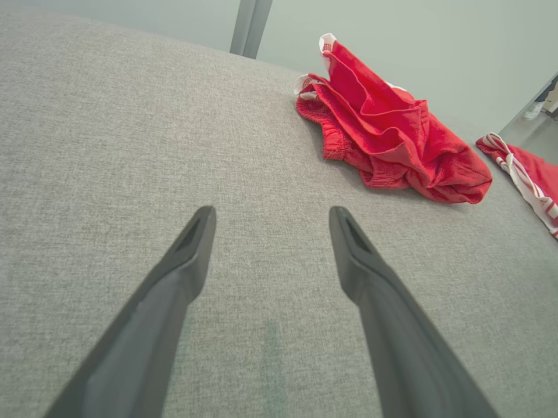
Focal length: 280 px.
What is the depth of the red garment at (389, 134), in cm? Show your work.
Actual size ≈ 7.6 cm
Edge pixels: (361, 175), (414, 99)
Size in the image = √((414 - 361)² + (175 - 99)²) = 93 px
Depth = focal length · actual size / size in the image = 280 · 7.6 / 93 = 22.9 cm
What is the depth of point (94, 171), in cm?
16.7
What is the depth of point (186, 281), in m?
0.080
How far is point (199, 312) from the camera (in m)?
0.139
